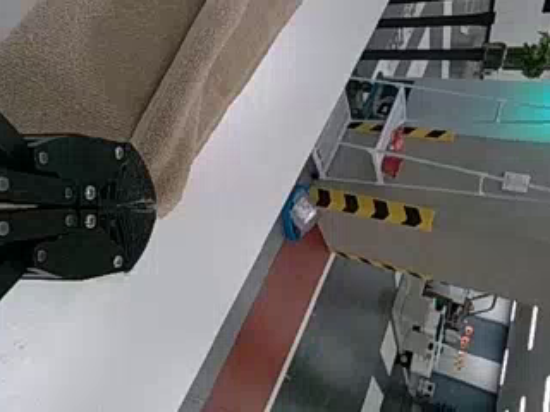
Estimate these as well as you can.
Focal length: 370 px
how far away is the surface at (x=33, y=35) from the camera in this shot
(Unit: m) Roughly is fine.
=> 0.2 m
How far is the surface at (x=444, y=187) from where the picture was taken? (Unit: m) Roughly is fine.
=> 2.2 m
Which is closest to the camera between the surface at (x=227, y=40) and the surface at (x=217, y=393)?
=> the surface at (x=227, y=40)
Give the depth of the surface at (x=311, y=208) relative to the camera. (Unit: m) Roughly is fine.
=> 2.3 m
Please tell me the depth of the surface at (x=516, y=115) as seen from the camera. (Unit: m) Roughly is fine.
=> 2.2 m
